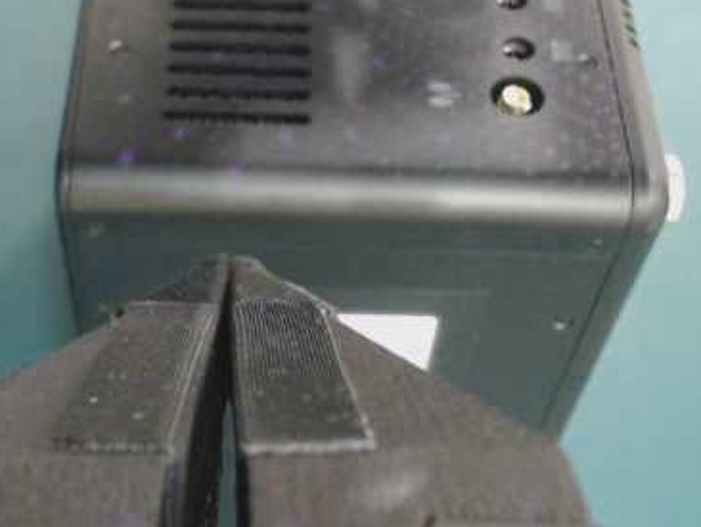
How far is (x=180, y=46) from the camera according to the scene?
0.815 feet

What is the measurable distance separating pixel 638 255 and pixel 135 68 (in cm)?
10.7

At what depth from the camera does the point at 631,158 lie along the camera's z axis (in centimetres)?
24.1

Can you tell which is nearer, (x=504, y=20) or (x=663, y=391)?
(x=504, y=20)

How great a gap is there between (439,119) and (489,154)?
12 mm

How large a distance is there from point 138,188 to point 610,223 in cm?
9.1

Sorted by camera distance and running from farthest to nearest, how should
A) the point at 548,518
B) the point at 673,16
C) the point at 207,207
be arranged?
the point at 673,16 > the point at 207,207 > the point at 548,518

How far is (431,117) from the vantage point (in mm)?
241

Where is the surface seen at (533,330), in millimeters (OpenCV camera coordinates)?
(39, 14, 266)

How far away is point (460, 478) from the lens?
0.277 feet

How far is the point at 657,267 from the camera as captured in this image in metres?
0.461

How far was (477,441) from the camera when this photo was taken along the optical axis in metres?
0.090

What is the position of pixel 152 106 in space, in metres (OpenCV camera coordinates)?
(-0.039, -0.031, 0.237)

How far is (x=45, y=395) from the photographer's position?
0.098 m

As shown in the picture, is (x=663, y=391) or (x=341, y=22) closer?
(x=341, y=22)

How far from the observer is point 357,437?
90 millimetres

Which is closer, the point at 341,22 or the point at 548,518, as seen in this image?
the point at 548,518

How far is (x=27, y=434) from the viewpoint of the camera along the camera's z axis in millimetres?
89

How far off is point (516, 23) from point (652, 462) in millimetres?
206

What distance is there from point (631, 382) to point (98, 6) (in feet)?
0.828

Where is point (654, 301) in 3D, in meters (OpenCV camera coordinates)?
(0.110, 0.014, 0.451)

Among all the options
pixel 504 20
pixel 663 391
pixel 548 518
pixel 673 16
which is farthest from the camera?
pixel 673 16

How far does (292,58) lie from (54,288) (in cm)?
21.2
